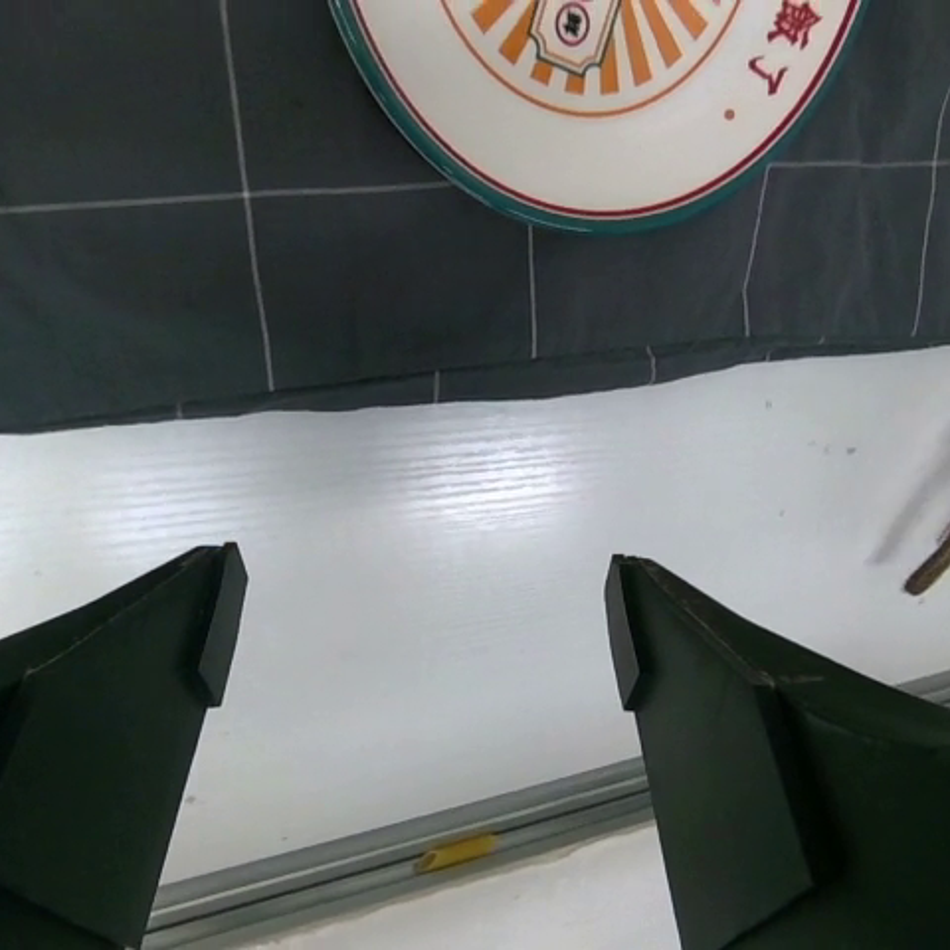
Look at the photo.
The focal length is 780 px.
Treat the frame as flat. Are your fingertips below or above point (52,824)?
above

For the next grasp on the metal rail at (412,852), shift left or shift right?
left

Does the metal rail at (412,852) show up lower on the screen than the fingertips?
yes

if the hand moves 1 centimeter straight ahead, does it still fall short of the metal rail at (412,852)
yes

